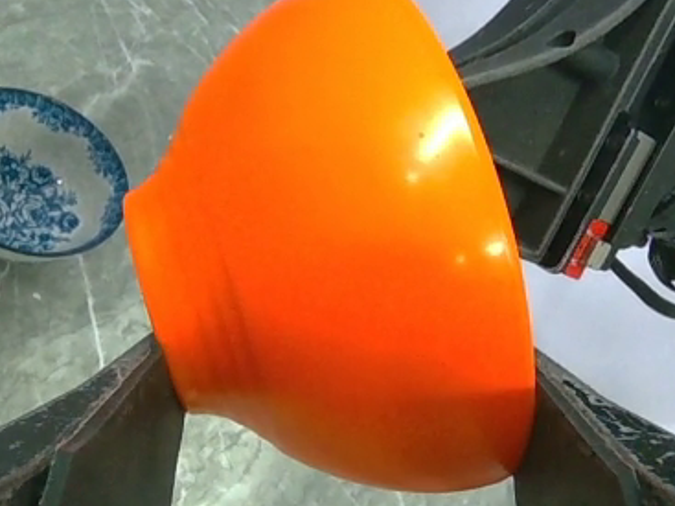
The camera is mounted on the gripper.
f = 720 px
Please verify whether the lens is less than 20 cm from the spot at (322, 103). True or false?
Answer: true
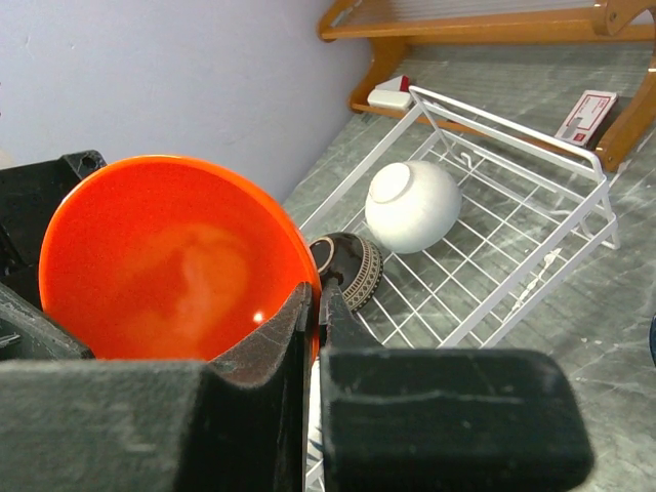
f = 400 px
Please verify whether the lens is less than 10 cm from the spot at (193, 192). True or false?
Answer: false
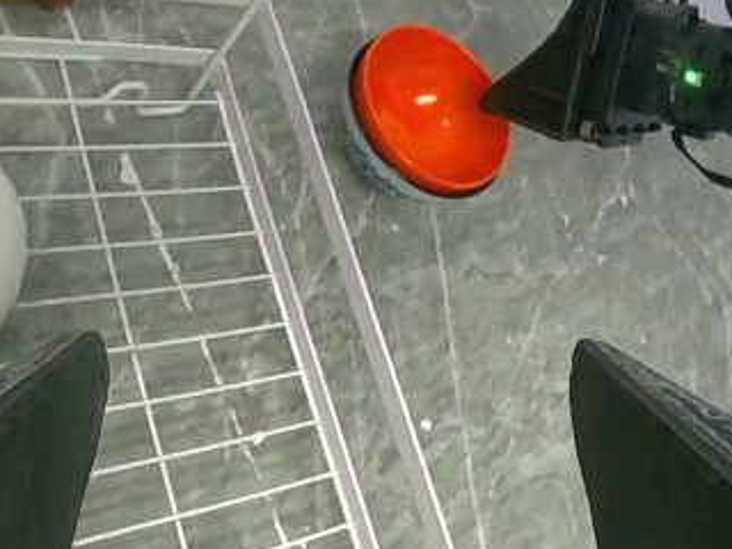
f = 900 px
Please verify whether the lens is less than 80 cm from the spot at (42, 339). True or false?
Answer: true
